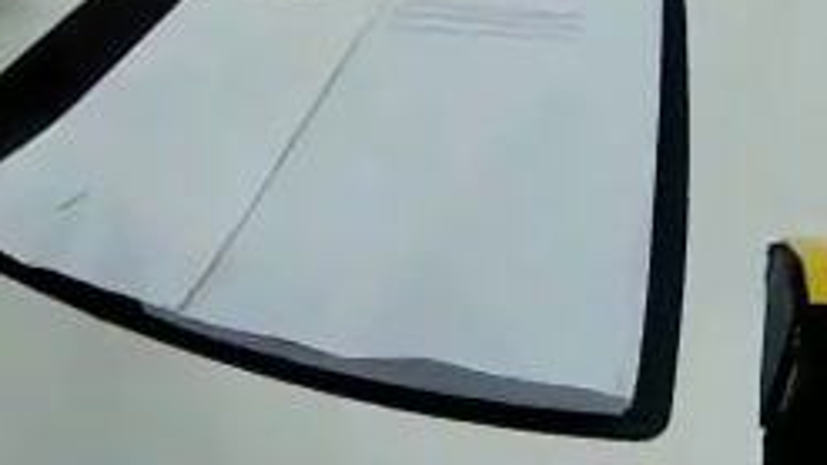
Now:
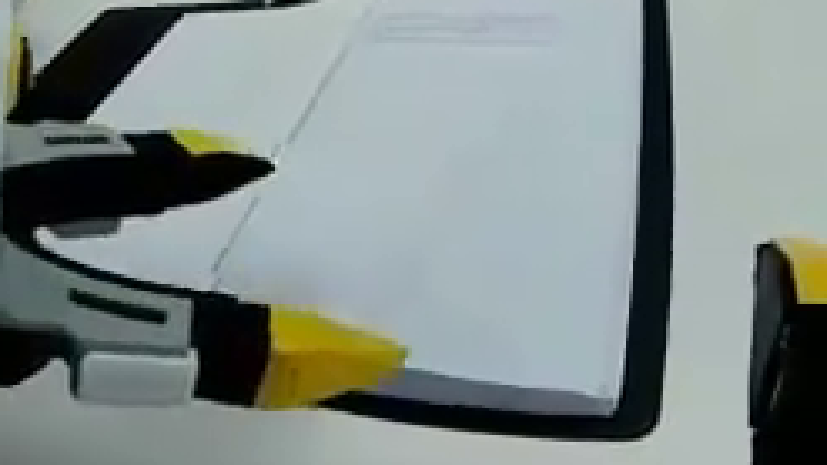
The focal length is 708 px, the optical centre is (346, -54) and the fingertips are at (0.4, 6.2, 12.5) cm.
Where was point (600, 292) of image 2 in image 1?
[616, 291]
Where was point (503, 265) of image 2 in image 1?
[520, 260]
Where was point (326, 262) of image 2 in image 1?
[337, 248]
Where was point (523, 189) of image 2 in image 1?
[541, 184]
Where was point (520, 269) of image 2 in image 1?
[537, 264]
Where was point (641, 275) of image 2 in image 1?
[656, 275]
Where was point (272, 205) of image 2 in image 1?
[284, 188]
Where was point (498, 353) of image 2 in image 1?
[512, 348]
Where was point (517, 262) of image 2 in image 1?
[534, 257]
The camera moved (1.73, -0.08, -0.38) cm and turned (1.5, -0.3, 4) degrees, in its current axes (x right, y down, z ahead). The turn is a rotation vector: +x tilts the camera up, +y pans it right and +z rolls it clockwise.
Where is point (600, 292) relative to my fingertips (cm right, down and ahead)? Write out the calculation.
Same point in image 1: (616, 291)
Lens distortion: too large to triangulate
Estimated depth ≈ 23.4 cm
Right of the camera ≈ 9.7 cm
Down from the camera ≈ 13.2 cm
Offset = (right, down, depth) - fingertips = (9.7, 13.2, 23.4) - (0.4, 6.2, 12.5) = (9.3, 7.0, 10.9) cm
Between the fingers? no
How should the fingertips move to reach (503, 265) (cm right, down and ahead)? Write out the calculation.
Same point in image 1: (520, 260)
Lens distortion: too large to triangulate
Estimated depth ≈ 26.2 cm
Right of the camera ≈ 6.4 cm
Down from the camera ≈ 13.0 cm
Offset = (right, down, depth) - fingertips = (6.4, 13.0, 26.2) - (0.4, 6.2, 12.5) = (6.0, 6.8, 13.7) cm
Between the fingers? no
